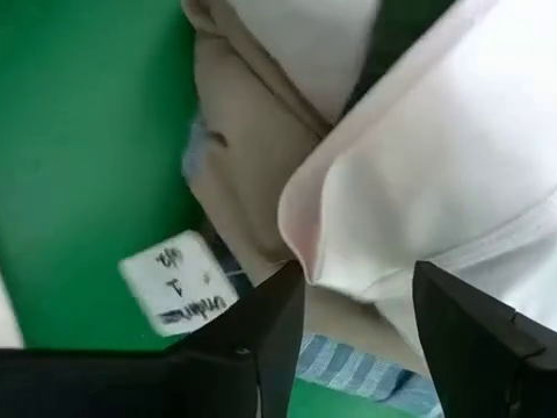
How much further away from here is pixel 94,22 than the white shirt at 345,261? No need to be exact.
approximately 6 centimeters
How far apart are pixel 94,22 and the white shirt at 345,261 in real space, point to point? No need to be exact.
approximately 14 centimeters
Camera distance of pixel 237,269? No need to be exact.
approximately 13 centimeters
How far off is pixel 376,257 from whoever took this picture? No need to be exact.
approximately 11 centimeters
